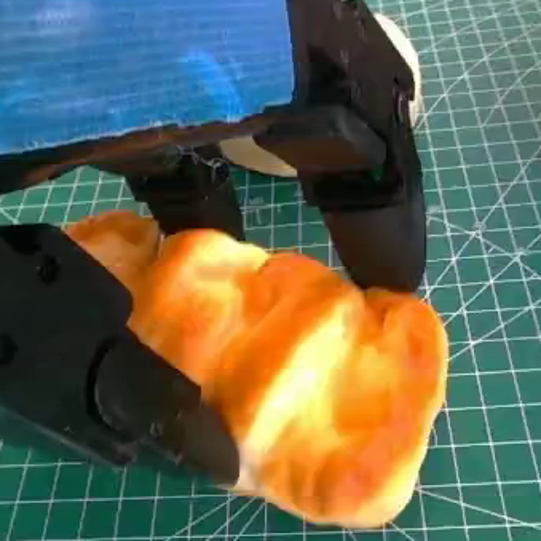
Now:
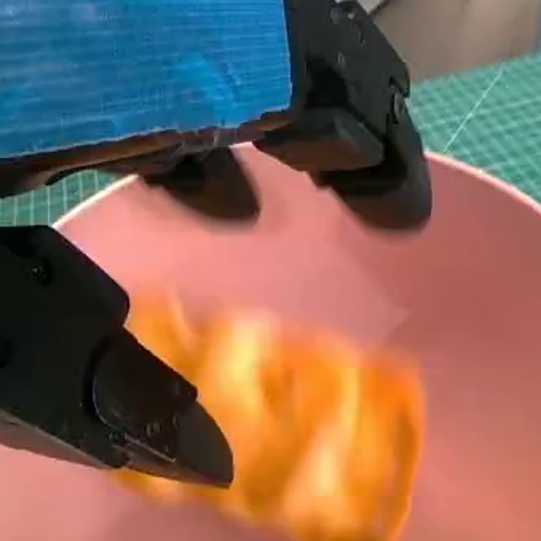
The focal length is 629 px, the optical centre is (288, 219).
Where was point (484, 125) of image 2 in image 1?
out of view
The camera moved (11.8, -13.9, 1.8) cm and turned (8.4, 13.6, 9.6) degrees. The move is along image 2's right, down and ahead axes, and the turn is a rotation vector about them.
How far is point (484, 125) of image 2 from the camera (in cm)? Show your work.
Same point in image 1: out of view, so can't triangulate
Estimated depth ≈ 39.2 cm
